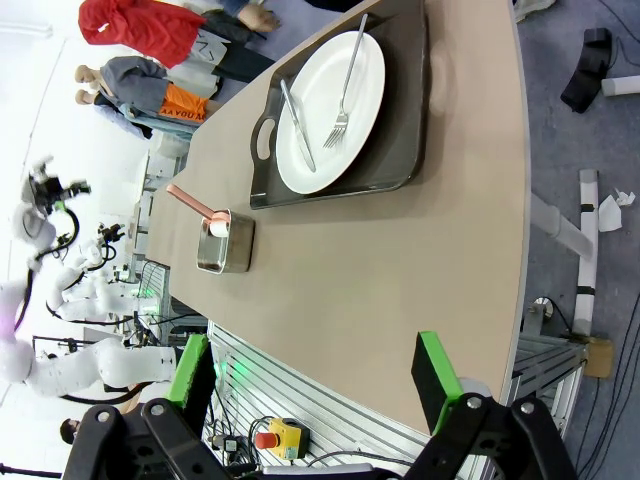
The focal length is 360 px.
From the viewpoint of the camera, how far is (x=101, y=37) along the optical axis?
1688 millimetres

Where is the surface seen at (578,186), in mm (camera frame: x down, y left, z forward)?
(-192, -815, 933)

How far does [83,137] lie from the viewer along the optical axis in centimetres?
382.5

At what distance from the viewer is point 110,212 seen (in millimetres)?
4281

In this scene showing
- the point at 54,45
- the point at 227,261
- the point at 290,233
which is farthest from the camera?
the point at 54,45

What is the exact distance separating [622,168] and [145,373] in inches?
62.18

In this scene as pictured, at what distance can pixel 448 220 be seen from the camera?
0.344 meters

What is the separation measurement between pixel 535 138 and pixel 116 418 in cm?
134.4

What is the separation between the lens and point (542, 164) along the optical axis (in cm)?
104.3

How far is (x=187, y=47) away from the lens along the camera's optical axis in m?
1.892

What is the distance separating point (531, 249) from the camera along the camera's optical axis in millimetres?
1059

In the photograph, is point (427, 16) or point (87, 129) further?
point (87, 129)

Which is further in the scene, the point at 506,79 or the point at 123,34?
the point at 123,34

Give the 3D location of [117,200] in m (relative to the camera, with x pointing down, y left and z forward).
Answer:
(-0.625, 2.733, 4.315)

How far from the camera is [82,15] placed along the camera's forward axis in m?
1.527

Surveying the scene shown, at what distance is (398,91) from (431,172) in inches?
4.89

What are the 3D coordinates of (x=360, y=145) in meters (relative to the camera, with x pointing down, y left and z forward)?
(-0.122, -0.047, 0.423)

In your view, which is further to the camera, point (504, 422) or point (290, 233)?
point (290, 233)

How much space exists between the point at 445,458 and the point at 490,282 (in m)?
0.255

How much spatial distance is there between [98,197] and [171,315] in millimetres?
3025

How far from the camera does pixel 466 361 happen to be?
0.303 m

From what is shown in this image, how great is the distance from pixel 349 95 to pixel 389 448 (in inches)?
21.73

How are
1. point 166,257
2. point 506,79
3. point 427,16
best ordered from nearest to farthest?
point 506,79 → point 427,16 → point 166,257
